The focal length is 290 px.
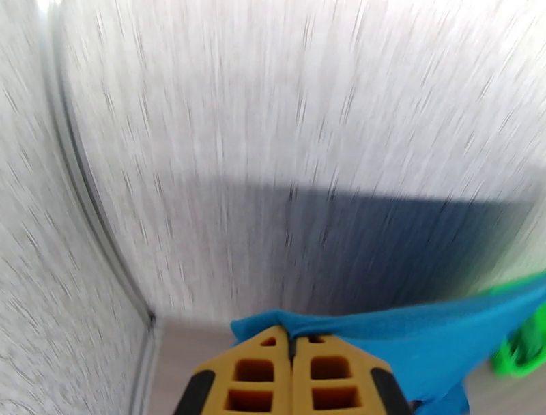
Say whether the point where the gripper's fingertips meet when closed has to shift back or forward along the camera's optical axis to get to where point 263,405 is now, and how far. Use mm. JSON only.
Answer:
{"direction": "back", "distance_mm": 31}

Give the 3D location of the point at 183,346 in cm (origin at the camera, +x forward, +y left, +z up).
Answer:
(54.7, 21.9, -32.0)

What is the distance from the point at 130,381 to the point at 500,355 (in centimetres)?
84.5

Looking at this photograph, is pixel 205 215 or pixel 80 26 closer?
pixel 80 26

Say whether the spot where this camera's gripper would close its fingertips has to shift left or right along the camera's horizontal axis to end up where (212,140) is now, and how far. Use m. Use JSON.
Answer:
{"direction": "left", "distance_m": 0.089}

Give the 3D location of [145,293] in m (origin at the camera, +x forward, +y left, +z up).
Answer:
(0.537, 0.292, -0.194)

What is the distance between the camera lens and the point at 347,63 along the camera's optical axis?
11.34 inches

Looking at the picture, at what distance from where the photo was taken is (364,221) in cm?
42.0

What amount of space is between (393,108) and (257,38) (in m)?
0.18

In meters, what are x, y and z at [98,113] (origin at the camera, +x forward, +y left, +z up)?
(0.312, 0.250, 0.120)

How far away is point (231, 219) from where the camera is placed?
0.42 m

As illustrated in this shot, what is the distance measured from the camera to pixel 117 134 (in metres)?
0.33

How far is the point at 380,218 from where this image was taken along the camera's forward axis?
1.367ft

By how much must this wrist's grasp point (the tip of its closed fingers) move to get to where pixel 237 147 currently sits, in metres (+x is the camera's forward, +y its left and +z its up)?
(0.260, 0.059, 0.116)

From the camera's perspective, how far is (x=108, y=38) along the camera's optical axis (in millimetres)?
254

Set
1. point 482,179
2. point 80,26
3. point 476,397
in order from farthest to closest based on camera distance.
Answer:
point 476,397 → point 482,179 → point 80,26

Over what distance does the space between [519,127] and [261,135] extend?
15.65 inches

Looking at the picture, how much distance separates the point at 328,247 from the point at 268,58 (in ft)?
0.97

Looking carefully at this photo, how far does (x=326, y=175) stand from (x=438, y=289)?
15.45 inches

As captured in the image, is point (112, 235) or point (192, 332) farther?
point (192, 332)

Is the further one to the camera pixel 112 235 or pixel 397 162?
pixel 112 235

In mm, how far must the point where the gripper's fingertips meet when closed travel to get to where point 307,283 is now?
425

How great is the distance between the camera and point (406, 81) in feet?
0.97

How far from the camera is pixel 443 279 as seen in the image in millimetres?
514

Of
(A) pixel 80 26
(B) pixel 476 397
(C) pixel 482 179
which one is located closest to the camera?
(A) pixel 80 26

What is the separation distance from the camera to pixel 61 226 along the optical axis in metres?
0.32

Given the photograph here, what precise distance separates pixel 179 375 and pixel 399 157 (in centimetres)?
58.0
